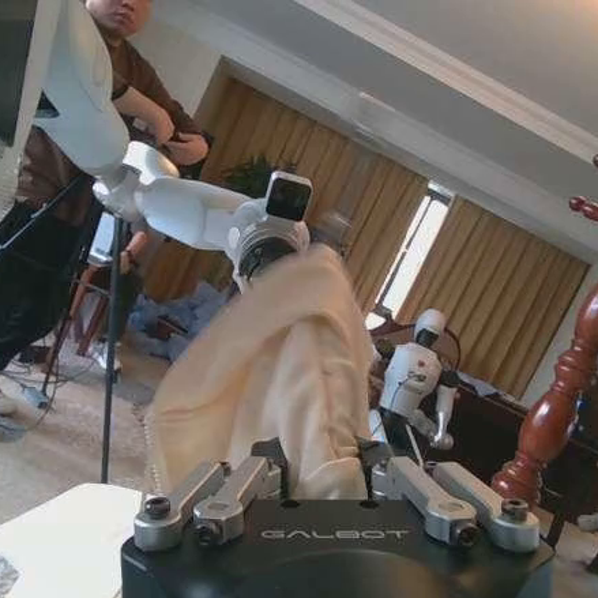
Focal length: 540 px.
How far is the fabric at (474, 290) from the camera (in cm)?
545.1
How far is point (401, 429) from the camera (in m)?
2.818
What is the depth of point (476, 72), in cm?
347.0
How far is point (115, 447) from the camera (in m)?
2.267
